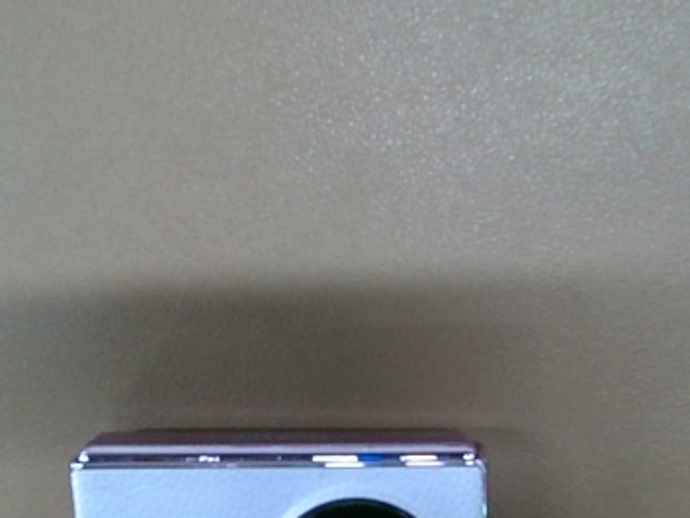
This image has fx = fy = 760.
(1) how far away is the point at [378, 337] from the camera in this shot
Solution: 142 millimetres
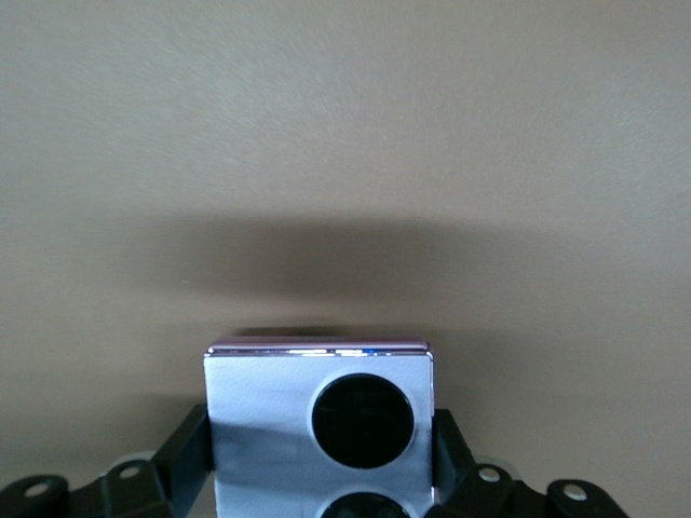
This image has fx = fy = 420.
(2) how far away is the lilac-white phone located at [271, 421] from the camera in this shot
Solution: 134 millimetres
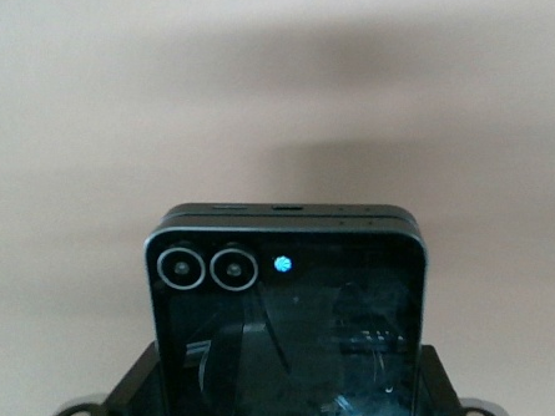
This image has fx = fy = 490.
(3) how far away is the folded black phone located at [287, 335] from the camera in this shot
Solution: 129 millimetres
